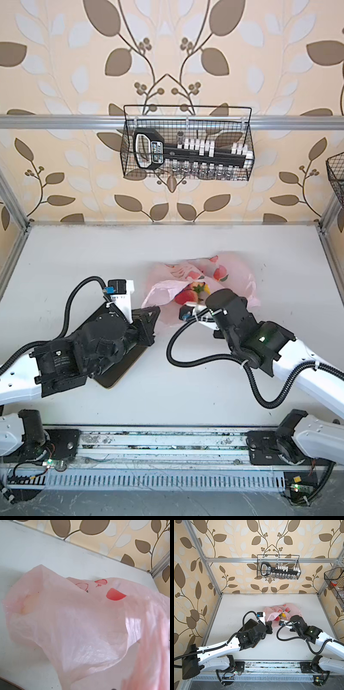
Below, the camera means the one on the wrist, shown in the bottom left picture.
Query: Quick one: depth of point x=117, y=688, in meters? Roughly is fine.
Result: 0.22 m
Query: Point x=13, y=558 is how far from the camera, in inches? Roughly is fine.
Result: 17 in
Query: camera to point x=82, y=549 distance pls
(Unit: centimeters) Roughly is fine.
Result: 59 cm
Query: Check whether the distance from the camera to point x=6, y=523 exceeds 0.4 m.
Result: yes
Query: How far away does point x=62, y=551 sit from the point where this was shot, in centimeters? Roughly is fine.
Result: 54 cm
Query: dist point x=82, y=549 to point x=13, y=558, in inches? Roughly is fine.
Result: 10 in
